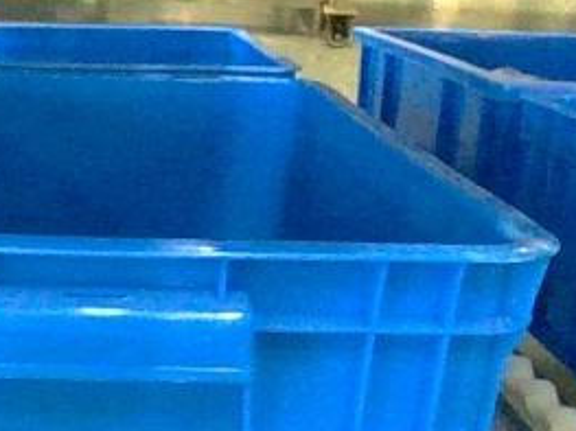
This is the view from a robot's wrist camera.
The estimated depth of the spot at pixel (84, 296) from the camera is 27.6 centimetres.
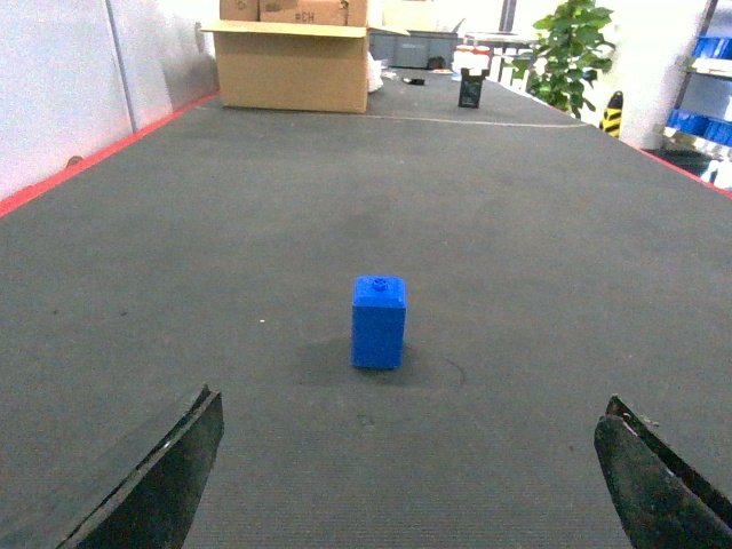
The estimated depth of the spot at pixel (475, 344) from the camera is 45.3 centimetres.
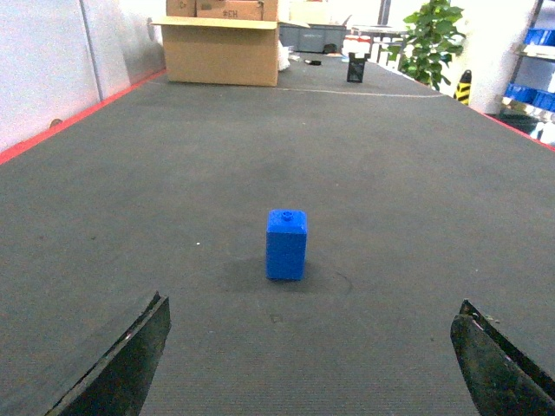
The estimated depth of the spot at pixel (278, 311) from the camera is 37.3 centimetres.
